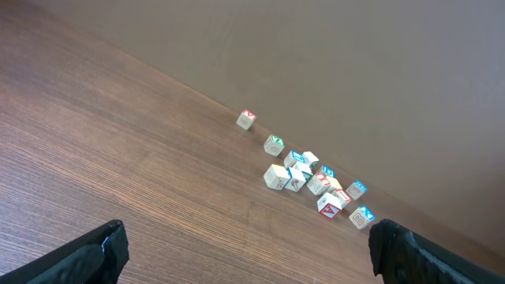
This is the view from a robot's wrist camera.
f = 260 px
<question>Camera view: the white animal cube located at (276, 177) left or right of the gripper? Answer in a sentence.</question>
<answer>The lateral correction needed for the white animal cube located at (276, 177) is to the right.</answer>
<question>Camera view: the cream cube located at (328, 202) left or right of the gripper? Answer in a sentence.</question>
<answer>The lateral correction needed for the cream cube located at (328, 202) is to the right.</answer>
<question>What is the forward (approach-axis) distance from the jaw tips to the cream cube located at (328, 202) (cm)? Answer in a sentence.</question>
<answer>Along the gripper's pointing direction, the cream cube located at (328, 202) lies ahead of the fingertips by 28.7 cm.</answer>
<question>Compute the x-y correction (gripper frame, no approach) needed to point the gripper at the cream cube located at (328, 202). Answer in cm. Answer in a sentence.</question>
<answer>The in-plane displacement from the gripper axis to the cream cube located at (328, 202) amounts to 13.3 cm to the right and 22.0 cm down.</answer>
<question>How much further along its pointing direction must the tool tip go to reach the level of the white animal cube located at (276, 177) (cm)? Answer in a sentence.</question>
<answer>In the gripper's forward direction, the gap from the tips to the white animal cube located at (276, 177) measures 29.6 cm.</answer>
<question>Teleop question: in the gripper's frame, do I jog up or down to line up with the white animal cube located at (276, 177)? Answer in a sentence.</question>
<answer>In the tool frame, pointing straight at the white animal cube located at (276, 177) requires the gripper to move down.</answer>
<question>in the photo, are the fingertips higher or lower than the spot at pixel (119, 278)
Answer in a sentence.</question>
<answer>In the photo, the fingertips appear higher than the spot at pixel (119, 278).</answer>
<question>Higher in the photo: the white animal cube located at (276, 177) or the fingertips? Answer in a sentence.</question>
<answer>In the photo, the white animal cube located at (276, 177) appears higher than the fingertips.</answer>
